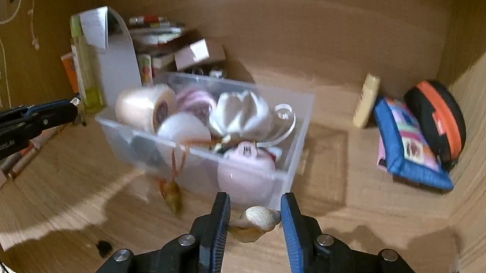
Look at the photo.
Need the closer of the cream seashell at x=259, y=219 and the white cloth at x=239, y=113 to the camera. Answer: the cream seashell
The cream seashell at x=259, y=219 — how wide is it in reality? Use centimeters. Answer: 2 centimeters
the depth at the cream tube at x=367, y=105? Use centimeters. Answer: 33 centimeters
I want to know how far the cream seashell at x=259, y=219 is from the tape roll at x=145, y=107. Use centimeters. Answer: 19 centimeters
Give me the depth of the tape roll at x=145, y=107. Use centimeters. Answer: 22 centimeters
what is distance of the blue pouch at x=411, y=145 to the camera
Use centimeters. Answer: 23 centimeters
